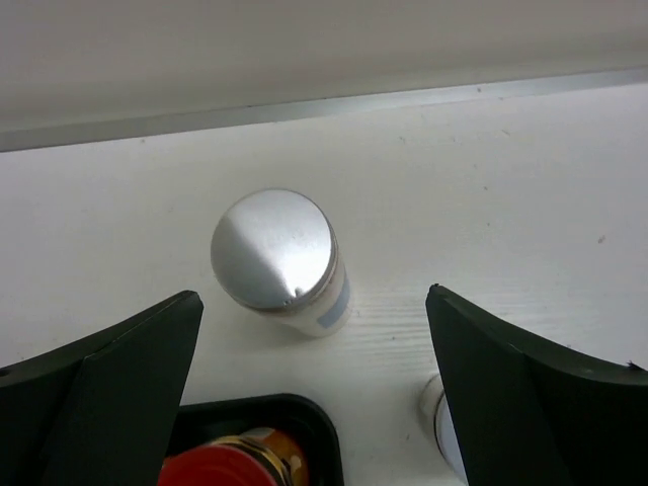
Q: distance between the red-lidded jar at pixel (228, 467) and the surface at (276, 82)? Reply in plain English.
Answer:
Around 324 mm, point to point.
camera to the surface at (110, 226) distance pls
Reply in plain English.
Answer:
About 362 mm.
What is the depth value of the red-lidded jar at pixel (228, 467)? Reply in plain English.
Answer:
It's about 169 mm away.
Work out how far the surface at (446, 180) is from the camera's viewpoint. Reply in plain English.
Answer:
Approximately 342 mm.
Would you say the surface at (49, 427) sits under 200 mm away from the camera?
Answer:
yes
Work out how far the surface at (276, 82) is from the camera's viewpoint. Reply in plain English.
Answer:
I'd say 375 mm.
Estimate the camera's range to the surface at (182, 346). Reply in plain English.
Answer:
Close to 131 mm.
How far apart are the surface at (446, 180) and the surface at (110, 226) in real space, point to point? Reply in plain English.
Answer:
My estimate is 303 mm.
